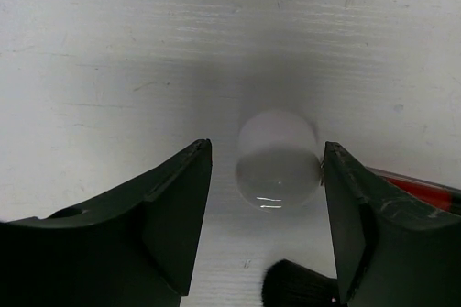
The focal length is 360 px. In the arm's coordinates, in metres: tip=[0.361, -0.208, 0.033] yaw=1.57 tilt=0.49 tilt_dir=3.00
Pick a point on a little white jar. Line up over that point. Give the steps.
Little white jar: pixel (277, 159)
Where the gripper would land: (266, 149)
Gap right in the picture ≈ 0.004 m
Gap up in the picture ≈ -0.002 m
Picture right, in the arm's axes = (cos(yaw), sin(yaw)) = (cos(1.57), sin(1.57)) = (0.001, 1.000)
Picture up, in the arm's axes = (-sin(yaw), cos(yaw)) = (-1.000, 0.001)
Move = gap right × picture right + gap up × picture up = 0.004 × (0.001, 1.000) + (-0.002) × (-1.000, 0.001) = (0.002, 0.004) m
Goal = tip + move = (0.361, -0.208) + (0.002, 0.004) = (0.363, -0.204) m
Distance to move = √(0.002² + 0.004²) = 0.004 m
Lined up before the move (within 0.02 m)? 0.004 < 0.02, so yes
